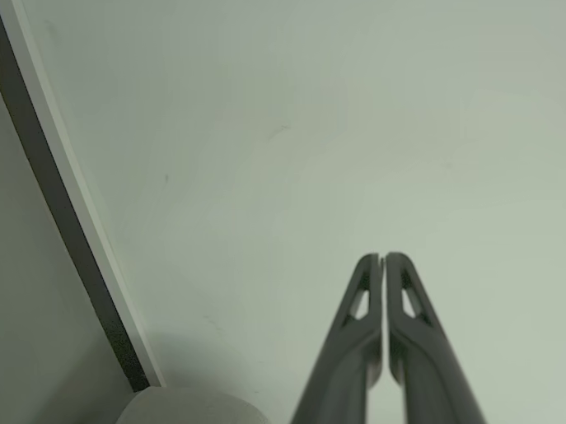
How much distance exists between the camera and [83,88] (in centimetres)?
62.6

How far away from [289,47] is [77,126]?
0.336 metres

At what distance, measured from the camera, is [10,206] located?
662mm

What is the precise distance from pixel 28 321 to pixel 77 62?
1.274 feet

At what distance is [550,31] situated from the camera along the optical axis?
45.3cm

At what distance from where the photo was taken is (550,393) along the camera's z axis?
720 mm

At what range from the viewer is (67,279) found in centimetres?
76.6

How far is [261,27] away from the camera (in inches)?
20.95

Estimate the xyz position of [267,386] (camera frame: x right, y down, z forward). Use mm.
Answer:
(-32, 370, 859)

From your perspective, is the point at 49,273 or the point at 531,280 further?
the point at 49,273

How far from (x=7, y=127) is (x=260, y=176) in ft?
1.183

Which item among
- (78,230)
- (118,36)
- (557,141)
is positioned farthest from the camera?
(78,230)

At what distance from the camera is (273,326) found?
772 mm

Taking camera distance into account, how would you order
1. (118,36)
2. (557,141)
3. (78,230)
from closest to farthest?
1. (557,141)
2. (118,36)
3. (78,230)

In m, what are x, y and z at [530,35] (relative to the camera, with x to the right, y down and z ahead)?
(0.309, -0.226, 0.461)

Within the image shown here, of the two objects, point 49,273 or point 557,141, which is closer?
point 557,141

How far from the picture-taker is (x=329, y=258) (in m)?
0.675

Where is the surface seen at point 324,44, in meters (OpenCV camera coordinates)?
(0.054, -0.214, 0.524)

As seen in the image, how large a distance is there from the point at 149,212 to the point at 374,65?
42.1 cm

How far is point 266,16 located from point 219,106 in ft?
0.445

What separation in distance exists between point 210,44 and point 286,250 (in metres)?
0.322

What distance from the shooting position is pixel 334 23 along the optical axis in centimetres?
51.0

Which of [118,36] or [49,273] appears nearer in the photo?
[118,36]
